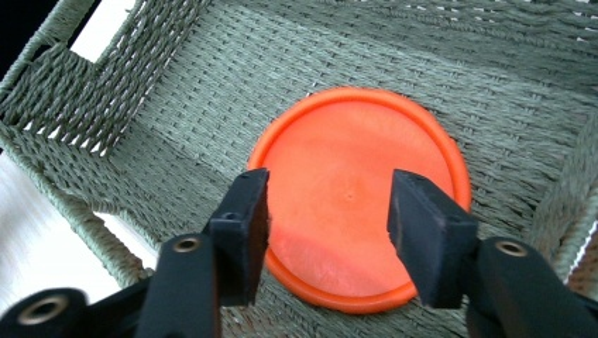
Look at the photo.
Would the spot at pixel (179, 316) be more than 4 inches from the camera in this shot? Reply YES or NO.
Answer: NO.
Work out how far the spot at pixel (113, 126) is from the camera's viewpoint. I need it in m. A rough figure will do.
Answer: About 0.33 metres.
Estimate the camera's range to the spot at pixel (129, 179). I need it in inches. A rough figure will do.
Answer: Close to 13 inches.
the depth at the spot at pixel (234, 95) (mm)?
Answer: Its depth is about 306 millimetres.
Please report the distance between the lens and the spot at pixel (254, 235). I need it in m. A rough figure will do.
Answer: Approximately 0.08 metres.
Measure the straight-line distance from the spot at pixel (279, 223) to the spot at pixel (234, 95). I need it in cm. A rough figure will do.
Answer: That's roughly 15 centimetres.
